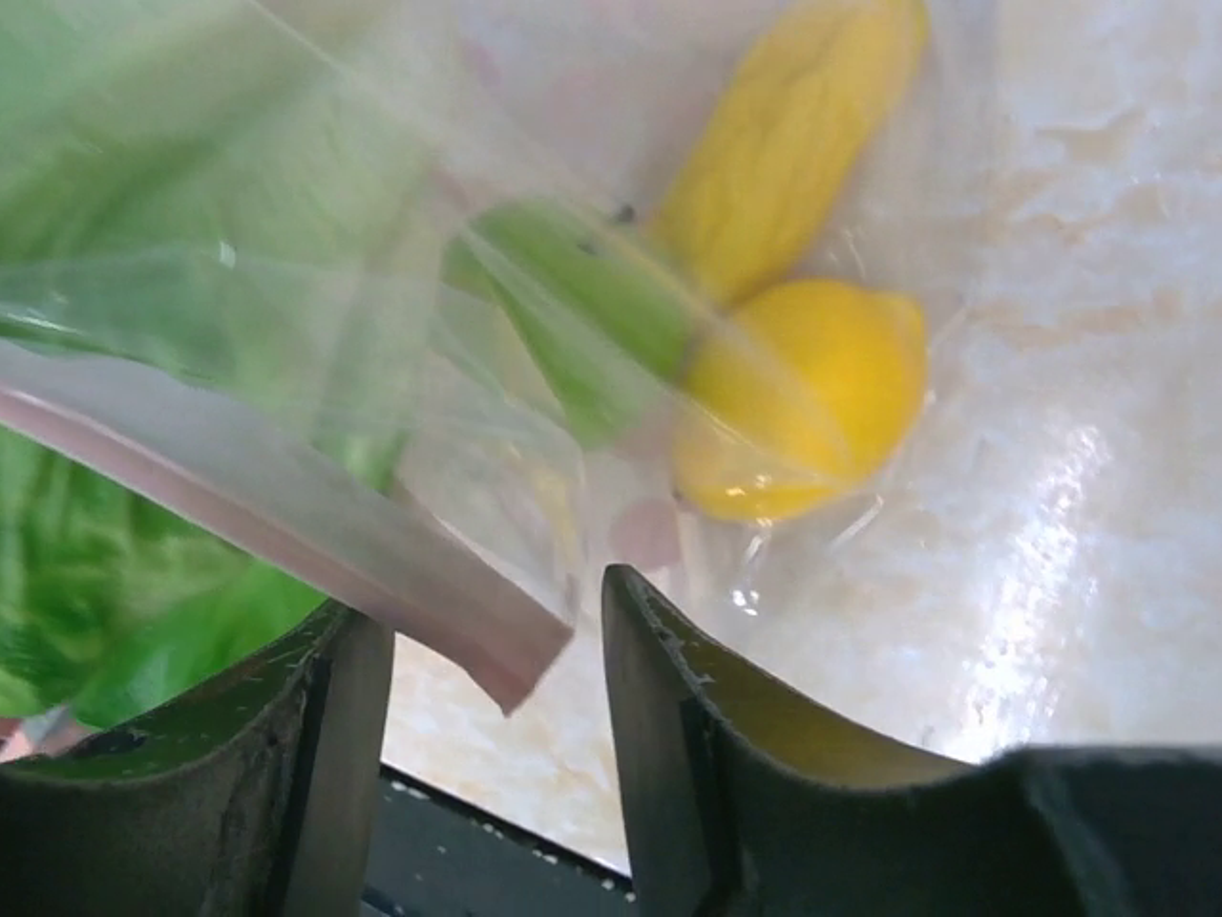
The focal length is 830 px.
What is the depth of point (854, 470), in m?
0.27
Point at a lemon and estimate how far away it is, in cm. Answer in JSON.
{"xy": [808, 371], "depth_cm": 25.1}
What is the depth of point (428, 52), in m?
0.33
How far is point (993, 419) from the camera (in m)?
0.27
